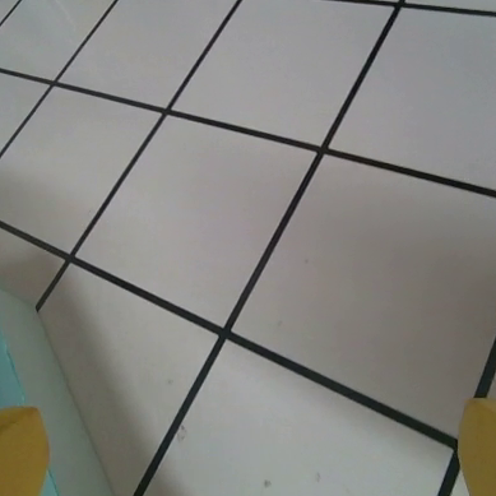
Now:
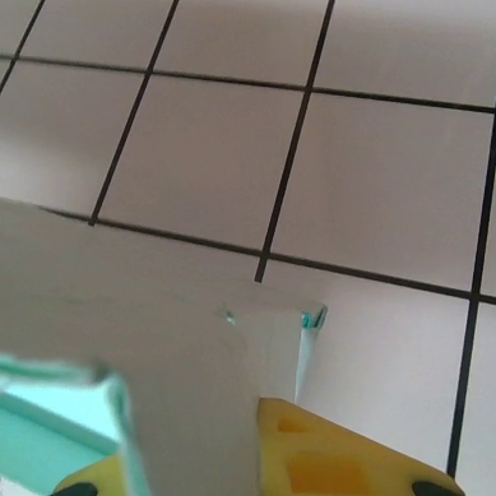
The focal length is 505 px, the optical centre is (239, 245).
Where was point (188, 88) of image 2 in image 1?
[448, 22]
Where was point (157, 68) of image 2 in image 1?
[410, 1]
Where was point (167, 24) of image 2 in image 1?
out of view
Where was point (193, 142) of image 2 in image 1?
[452, 77]
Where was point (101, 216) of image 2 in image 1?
[333, 146]
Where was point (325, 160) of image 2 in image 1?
out of view
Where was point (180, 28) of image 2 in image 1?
out of view
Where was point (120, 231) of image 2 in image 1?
[355, 164]
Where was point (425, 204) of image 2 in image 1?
out of view
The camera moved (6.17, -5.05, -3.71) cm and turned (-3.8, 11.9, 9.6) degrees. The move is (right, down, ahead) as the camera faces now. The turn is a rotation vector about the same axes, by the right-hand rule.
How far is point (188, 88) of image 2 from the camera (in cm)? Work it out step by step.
Match in image 1: (448, 22)
Lens distortion: small
Corrected for the turn = (448, 22) rotated by (3.8, -11.9, -9.6) degrees = (298, -29)
Shift in y = -29 - 88 = -117 px
Pixels from centre = -29 - 245 = -274 px
Depth = (focal length * move down - pixels from centre * move ahead) / shift = (505 * (-5.05) - (-274) * (-3.71)) / (-117) = (-2550.25 - 1016.54) / (-117) = -3566.79 / (-117) = 30.5 cm
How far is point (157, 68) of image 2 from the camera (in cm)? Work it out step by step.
Match in image 1: (410, 1)
Lens distortion: small
Corrected for the turn = (410, 1) rotated by (3.8, -11.9, -9.6) degrees = (259, -48)
Shift in y = -48 - 68 = -116 px
Pixels from centre = -48 - 245 = -293 px
Depth = (focal length * move down - pixels from centre * move ahead) / shift = (505 * (-5.05) - (-293) * (-3.71)) / (-116) = (-2550.25 - 1087.03) / (-116) = -3637.28 / (-116) = 31.4 cm
